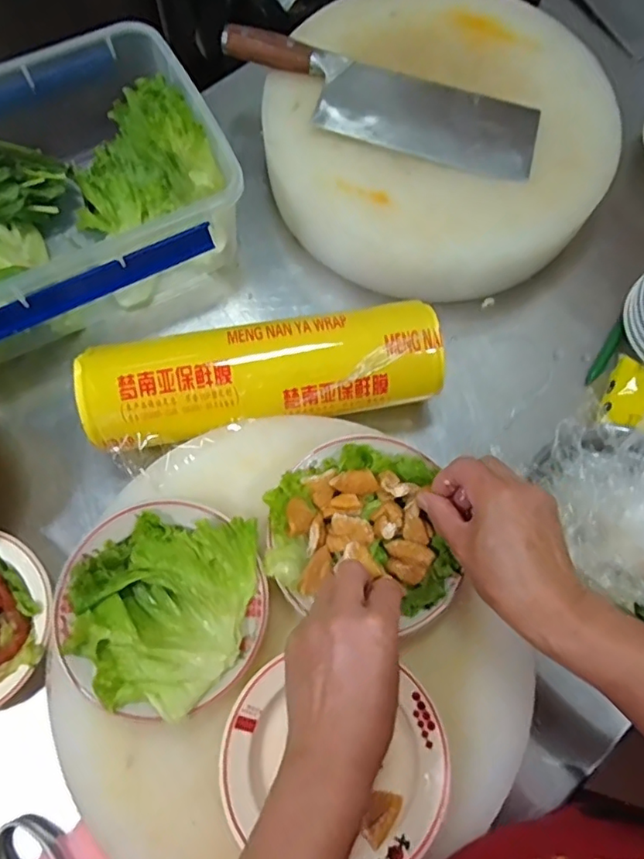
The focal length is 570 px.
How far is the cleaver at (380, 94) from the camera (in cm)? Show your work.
Edge pixels: (224, 52), (535, 145)
Real size: about 32.5 cm
Size in the image = sqrt((535 - 224)^2 + (145 - 52)^2) = 325 px
Distance = focal length * real size / size in the image = 570 * 32.5 / 325 = 57.0 cm
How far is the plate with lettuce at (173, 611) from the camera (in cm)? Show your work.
Edge pixels: (160, 500), (160, 720)
Real size: about 16.6 cm
Size in the image = 720 - 500 = 220 px
Distance = focal length * real size / size in the image = 570 * 16.6 / 220 = 43.0 cm
